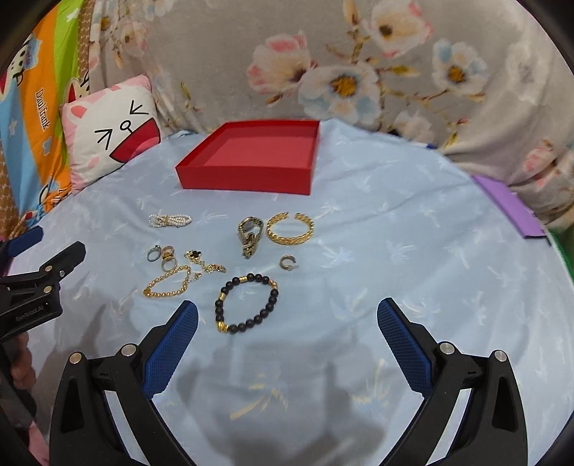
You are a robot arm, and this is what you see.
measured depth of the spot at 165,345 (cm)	7.2
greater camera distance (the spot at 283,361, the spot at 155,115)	spot at 155,115
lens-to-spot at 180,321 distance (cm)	8.9
